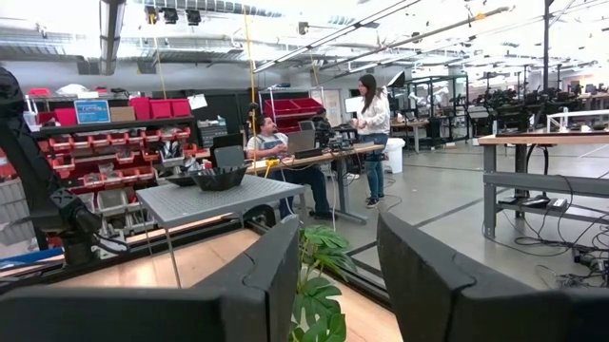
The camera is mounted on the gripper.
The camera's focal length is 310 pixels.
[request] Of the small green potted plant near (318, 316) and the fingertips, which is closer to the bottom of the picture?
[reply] the small green potted plant near (318, 316)
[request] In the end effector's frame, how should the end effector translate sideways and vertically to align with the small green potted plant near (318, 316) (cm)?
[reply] right 0.4 centimetres, down 20.3 centimetres
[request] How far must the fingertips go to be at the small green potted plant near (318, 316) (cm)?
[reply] 25.6 centimetres
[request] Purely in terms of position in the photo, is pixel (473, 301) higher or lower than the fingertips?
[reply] lower
